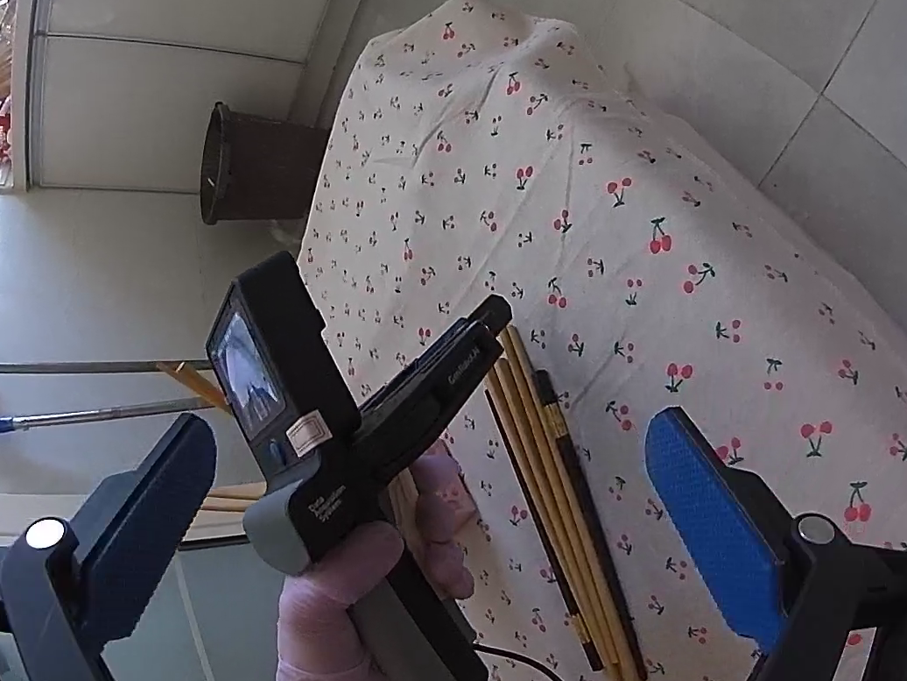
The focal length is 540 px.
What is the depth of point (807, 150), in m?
0.384
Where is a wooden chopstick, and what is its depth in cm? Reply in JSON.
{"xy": [608, 621], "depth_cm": 24.2}
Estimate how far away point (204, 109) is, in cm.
114.6
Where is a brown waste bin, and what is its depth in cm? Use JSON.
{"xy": [258, 162], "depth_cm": 101.9}
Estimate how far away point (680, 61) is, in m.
0.495
